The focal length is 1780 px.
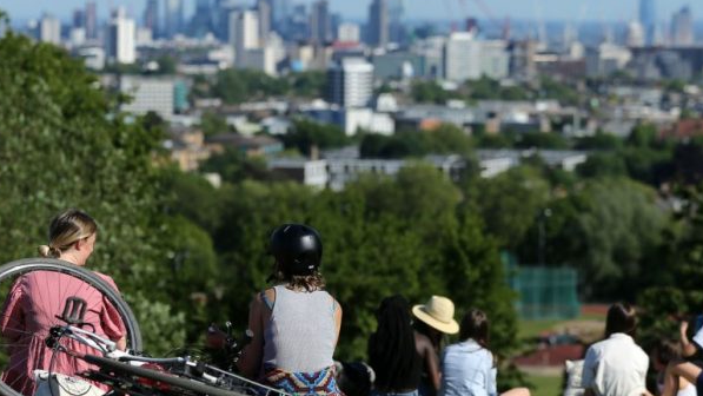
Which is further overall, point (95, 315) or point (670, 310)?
point (670, 310)

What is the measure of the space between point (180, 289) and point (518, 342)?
309 inches

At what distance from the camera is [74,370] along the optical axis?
271 inches

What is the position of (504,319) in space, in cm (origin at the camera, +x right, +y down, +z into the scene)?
(313, 249, 3648)

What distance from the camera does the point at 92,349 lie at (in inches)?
269

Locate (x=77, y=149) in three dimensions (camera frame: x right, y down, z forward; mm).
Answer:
(-3507, -625, 22819)

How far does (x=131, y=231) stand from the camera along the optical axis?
22.1 m

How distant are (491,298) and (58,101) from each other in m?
13.1

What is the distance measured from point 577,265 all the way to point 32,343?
7386cm

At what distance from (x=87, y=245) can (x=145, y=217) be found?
19316mm

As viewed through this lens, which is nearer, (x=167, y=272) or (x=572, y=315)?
(x=167, y=272)

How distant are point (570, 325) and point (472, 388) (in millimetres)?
54134

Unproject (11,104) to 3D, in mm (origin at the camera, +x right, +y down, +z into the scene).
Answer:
(-4075, -1121, 21380)

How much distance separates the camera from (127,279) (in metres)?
22.3

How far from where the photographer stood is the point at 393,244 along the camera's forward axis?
118 feet

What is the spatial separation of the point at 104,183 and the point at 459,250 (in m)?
15.7

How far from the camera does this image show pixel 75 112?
27442 mm

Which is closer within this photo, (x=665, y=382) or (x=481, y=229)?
(x=665, y=382)

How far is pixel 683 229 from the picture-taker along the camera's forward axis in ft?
210

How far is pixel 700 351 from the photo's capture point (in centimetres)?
1255

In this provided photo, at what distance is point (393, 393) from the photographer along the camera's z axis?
33.1 feet

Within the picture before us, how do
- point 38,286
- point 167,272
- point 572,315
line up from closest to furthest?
point 38,286 → point 167,272 → point 572,315

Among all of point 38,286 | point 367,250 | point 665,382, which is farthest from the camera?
point 367,250
